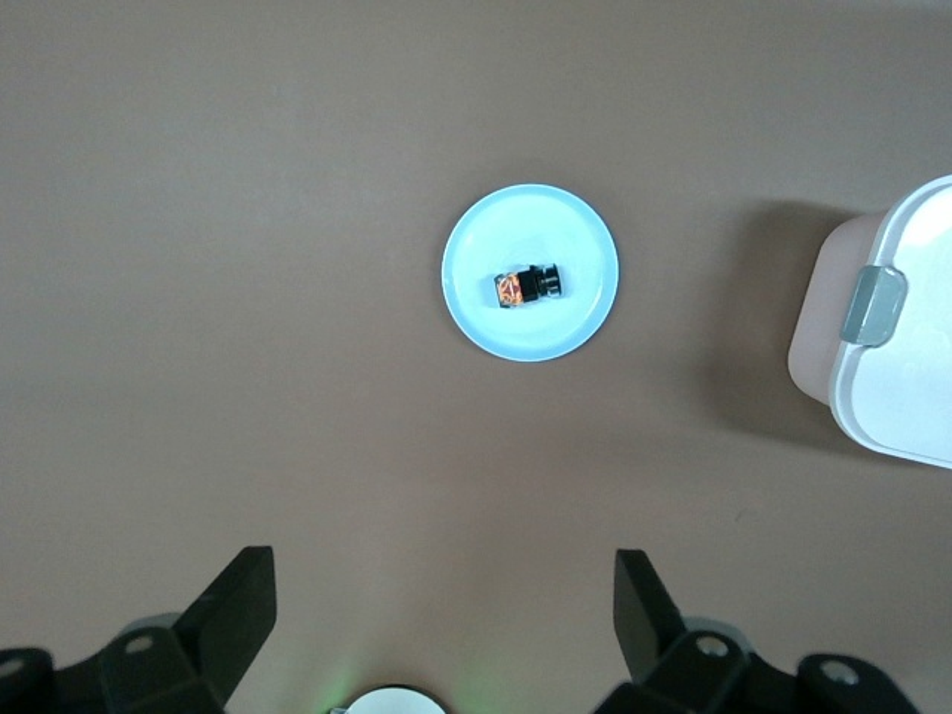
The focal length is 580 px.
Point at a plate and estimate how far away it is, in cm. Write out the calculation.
Location: (571, 332)
Endpoints: (467, 336), (593, 209)
Size in pixels = sqrt((593 - 467)^2 + (336 - 209)^2) = 179 px
Real size ≈ 18.7 cm
Depth = focal length * real size / size in pixels = 580 * 18.7 / 179 = 60.6 cm
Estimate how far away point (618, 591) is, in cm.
14.9
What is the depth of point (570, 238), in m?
0.612
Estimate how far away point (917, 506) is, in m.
0.658
